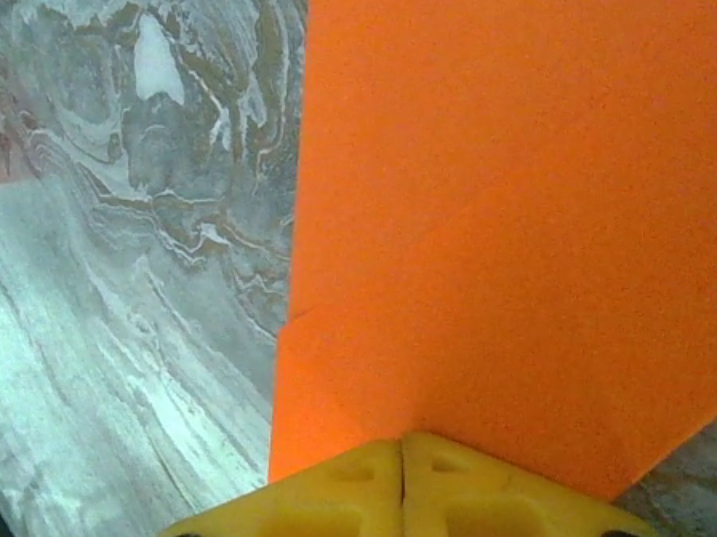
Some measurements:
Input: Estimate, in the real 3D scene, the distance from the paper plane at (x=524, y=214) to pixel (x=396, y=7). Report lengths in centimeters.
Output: 3.1 centimeters
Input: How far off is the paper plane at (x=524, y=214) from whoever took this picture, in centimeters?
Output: 6.9 centimeters
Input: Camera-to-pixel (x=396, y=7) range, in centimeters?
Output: 7.6 centimeters
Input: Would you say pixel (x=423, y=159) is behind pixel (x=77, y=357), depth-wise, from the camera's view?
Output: No
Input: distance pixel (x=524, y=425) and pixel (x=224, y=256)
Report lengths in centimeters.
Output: 7.2 centimeters
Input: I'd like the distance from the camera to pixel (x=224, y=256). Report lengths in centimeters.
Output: 12.7 centimeters
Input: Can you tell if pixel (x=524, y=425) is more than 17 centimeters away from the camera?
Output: No
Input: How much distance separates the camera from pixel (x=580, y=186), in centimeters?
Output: 6.3 centimeters
